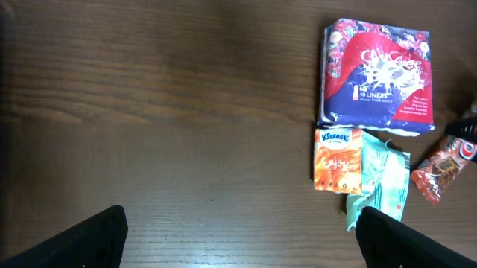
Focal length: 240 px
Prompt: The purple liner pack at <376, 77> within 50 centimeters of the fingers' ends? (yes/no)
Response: Yes.

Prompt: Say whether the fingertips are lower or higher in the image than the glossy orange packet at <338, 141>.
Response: Lower.

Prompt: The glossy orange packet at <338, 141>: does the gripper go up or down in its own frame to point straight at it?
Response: Down.

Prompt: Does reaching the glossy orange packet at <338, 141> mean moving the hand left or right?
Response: Right.

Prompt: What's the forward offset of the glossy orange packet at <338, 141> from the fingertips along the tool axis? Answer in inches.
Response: 7.0 inches.

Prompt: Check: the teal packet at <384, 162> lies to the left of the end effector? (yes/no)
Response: No.

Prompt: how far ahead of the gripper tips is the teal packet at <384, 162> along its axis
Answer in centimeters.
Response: 17.2 centimeters.

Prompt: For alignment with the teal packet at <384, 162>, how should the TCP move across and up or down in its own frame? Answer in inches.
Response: 6.8 inches to the right; 3.3 inches down.

